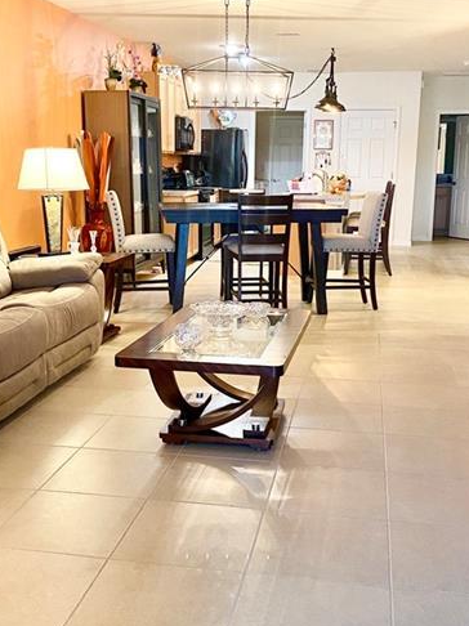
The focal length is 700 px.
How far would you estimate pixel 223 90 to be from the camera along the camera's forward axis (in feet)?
20.8

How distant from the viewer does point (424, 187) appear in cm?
1083

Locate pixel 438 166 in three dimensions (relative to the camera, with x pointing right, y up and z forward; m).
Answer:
(3.59, 2.57, 12.30)

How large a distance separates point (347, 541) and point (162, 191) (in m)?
6.56

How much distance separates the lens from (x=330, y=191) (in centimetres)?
766

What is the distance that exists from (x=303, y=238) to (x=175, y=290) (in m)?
1.34

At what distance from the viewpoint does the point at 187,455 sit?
3008 millimetres

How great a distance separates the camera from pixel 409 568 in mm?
2163

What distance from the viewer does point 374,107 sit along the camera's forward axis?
10183 mm

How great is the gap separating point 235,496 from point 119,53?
5.80m

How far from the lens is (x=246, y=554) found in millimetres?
2240

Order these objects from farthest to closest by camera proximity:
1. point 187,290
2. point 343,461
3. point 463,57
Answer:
point 463,57, point 187,290, point 343,461

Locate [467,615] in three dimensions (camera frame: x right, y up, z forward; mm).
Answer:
(651, -846, 1937)

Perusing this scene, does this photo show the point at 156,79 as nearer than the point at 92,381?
No

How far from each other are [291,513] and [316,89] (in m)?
8.78

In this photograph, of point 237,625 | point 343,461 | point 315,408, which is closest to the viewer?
point 237,625

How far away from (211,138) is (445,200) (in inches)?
173

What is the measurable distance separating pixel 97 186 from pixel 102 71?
130 centimetres

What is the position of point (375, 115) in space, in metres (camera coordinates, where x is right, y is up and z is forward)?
(2.06, 2.88, 10.21)

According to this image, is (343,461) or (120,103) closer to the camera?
(343,461)

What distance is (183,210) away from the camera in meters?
5.66

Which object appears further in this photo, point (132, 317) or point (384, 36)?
point (384, 36)

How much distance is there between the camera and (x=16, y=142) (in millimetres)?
5122
